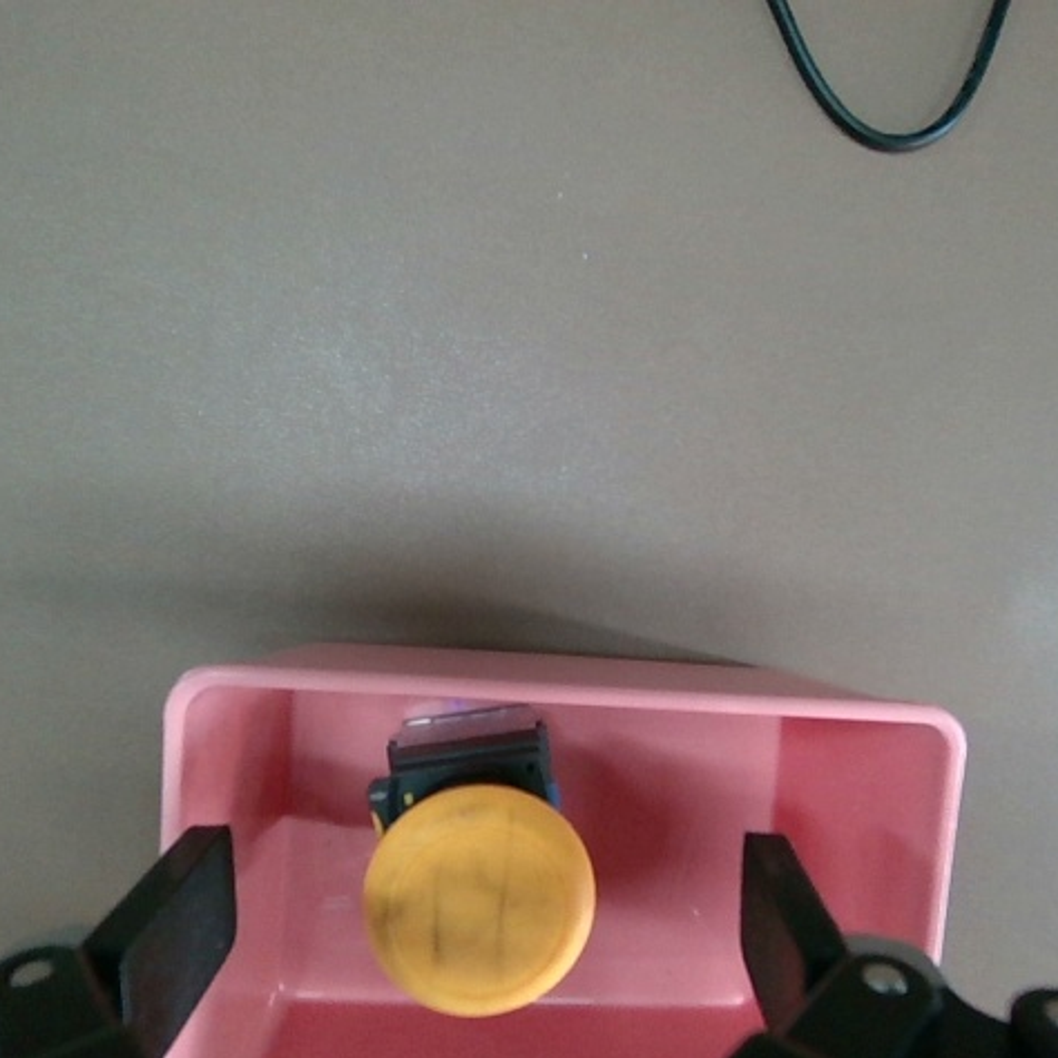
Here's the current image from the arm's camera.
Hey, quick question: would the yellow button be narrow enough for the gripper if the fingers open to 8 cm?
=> Yes.
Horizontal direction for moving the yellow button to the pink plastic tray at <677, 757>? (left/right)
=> right
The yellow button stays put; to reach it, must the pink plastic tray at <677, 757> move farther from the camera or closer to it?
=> closer
